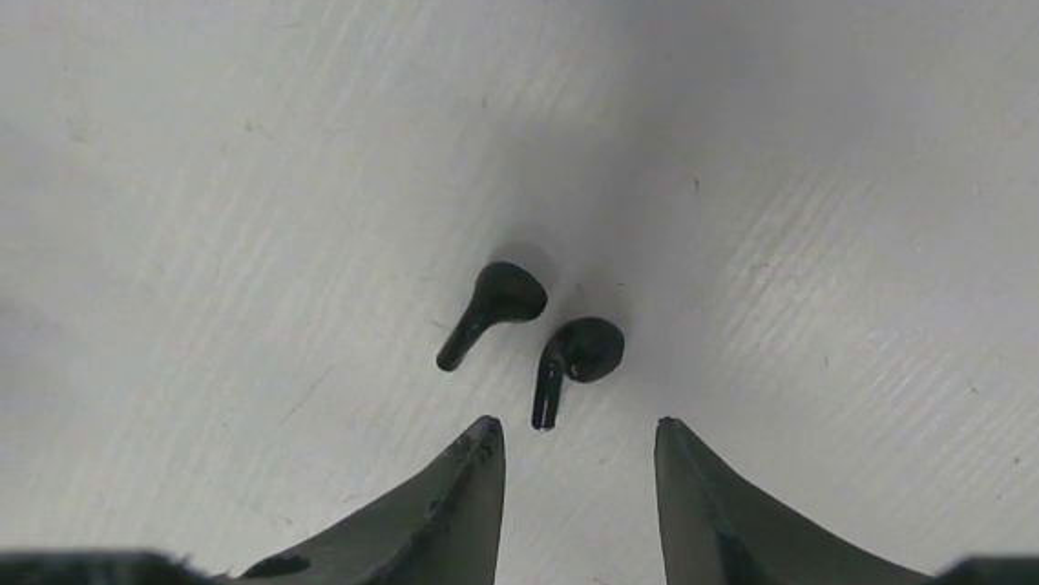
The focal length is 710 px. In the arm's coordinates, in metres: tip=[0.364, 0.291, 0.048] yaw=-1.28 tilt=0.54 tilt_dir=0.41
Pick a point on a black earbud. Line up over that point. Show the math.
Black earbud: pixel (587, 350)
Spot straight below the gripper: (587, 387)
Error right in the image ≈ 0.000 m
Error up in the image ≈ 0.010 m
Image right, in the arm's axes = (cos(yaw), sin(yaw)) = (cos(-1.28), sin(-1.28)) = (0.287, -0.958)
Image up, in the arm's axes = (-sin(yaw), cos(yaw)) = (0.958, 0.287)
Move = error right * image right + error up * image up = 0.000 * (0.287, -0.958) + 0.010 * (0.958, 0.287) = (0.010, 0.003) m
Goal = tip + move = (0.364, 0.291) + (0.010, 0.003) = (0.374, 0.294) m
Length of the move = sqrt(0.010^2 + 0.003^2) = 0.010 m
Already lined up (within 0.02 m)? 0.010 < 0.02, so yes
